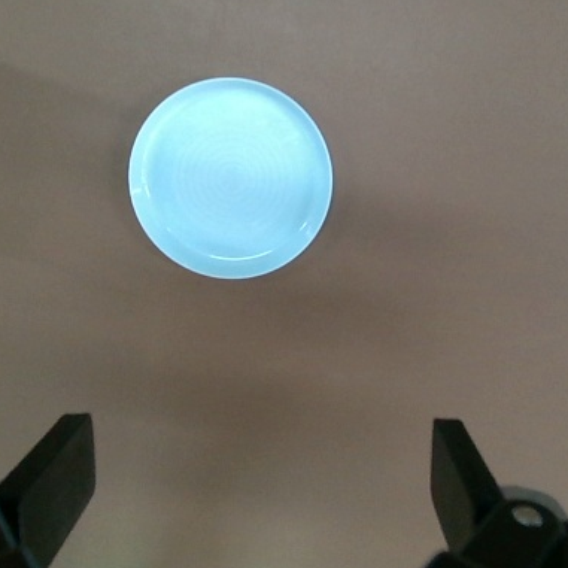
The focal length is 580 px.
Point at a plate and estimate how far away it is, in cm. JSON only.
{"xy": [231, 167], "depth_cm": 53.9}
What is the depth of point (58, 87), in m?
0.519
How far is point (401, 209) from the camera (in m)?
0.555
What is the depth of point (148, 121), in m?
0.517
